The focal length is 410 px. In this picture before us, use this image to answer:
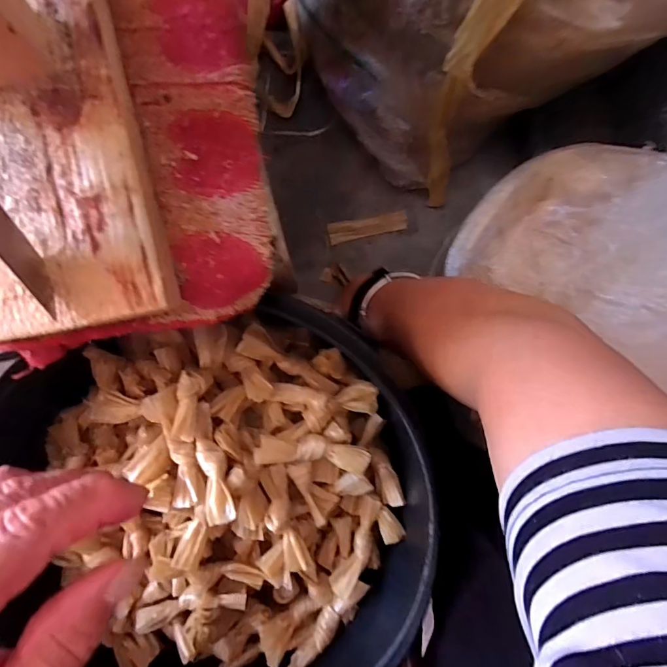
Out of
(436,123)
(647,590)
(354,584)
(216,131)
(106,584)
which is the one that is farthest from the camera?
(436,123)

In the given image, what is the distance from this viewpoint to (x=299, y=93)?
572 mm

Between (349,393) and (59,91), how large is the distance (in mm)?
228

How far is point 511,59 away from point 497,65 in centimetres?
1.3

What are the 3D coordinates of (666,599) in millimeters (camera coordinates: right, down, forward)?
(91, 73, 112)

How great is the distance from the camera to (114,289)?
0.145 metres

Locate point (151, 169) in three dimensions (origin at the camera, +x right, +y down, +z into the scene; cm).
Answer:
(-7.1, -6.4, 15.9)

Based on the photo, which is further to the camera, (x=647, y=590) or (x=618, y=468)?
(x=618, y=468)

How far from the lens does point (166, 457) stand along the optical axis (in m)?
0.279

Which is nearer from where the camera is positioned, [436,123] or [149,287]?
[149,287]

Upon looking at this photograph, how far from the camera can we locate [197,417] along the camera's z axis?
0.272m

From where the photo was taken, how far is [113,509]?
0.466 ft

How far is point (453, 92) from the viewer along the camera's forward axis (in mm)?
420

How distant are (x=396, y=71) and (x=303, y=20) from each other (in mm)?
147

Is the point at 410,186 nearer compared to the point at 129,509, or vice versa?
the point at 129,509

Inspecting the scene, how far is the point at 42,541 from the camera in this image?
4.88 inches

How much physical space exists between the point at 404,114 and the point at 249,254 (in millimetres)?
441

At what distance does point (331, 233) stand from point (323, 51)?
8.84 inches

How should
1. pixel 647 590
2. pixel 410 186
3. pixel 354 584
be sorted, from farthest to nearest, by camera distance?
pixel 410 186, pixel 354 584, pixel 647 590

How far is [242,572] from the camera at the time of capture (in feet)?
0.983

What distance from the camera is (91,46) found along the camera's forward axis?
13.9 cm

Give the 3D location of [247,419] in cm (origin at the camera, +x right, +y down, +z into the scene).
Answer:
(-6.7, 6.7, 32.0)

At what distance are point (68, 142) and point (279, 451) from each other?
212 mm
